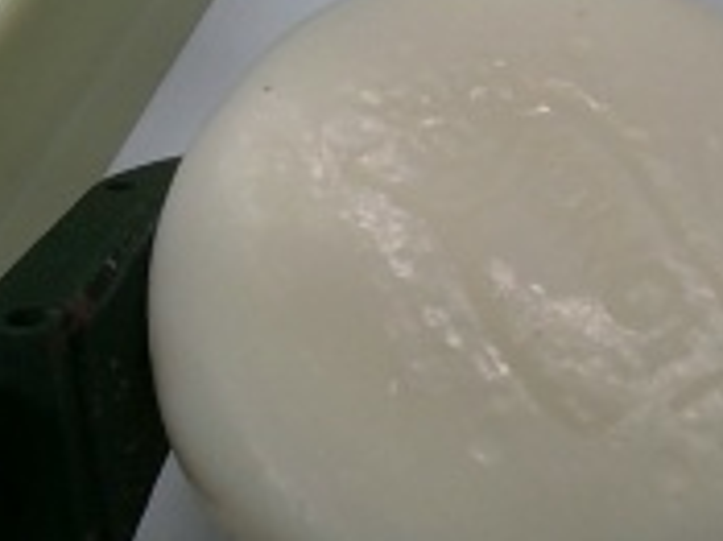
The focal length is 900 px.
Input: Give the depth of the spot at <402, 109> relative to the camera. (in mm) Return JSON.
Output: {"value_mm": 74}
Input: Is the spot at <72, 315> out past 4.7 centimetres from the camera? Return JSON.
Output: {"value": true}
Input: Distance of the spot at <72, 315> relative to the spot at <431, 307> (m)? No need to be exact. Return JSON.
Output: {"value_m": 0.03}
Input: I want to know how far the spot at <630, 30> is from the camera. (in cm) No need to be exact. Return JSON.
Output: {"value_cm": 8}
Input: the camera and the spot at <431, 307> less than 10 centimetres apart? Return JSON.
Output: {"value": true}
